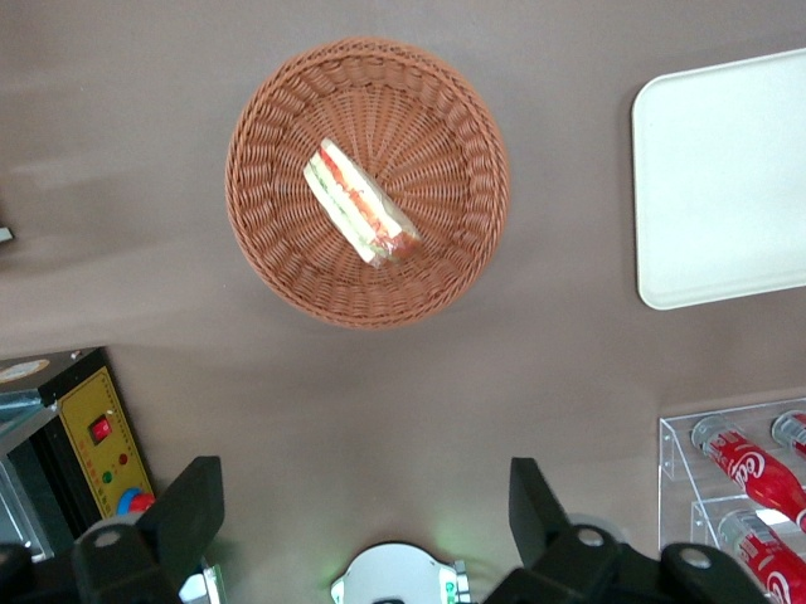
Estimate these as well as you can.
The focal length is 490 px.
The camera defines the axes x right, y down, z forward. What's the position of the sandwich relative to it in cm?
(-4.1, -10.2, 46.6)
